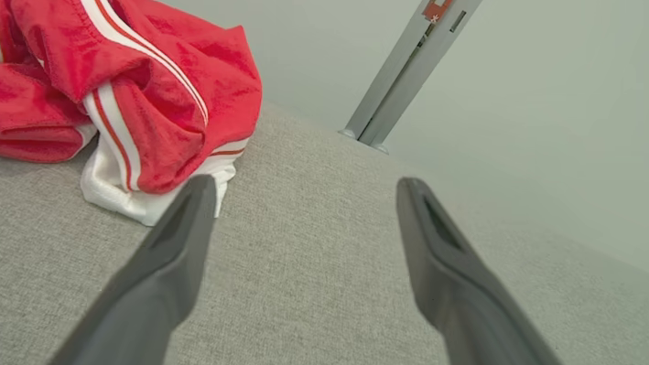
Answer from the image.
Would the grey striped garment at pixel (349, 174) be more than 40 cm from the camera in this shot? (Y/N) I don't see a grey striped garment.
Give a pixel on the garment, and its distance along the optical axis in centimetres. (8, 62), 24 cm
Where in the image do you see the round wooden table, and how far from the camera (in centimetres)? I can't find the round wooden table in this picture.
